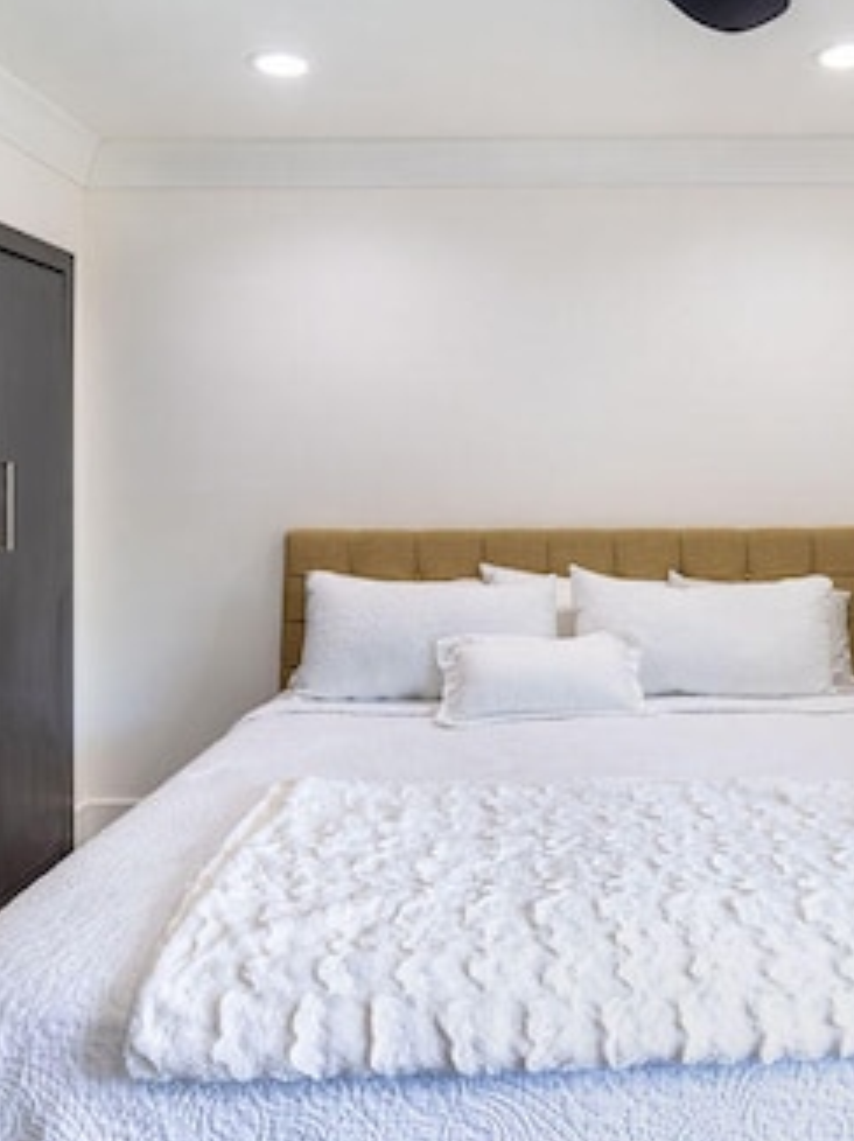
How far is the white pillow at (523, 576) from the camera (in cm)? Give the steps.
Opposite edges: (483, 561), (570, 628)
Actual span ≈ 35.9 cm
Apparent span = √((570 - 483)² + (628 - 561)²) = 110 px
Focal length ≈ 960 px
Distance = focal length × actual span / apparent span = 960 × 35.9 / 110 = 313.3 cm
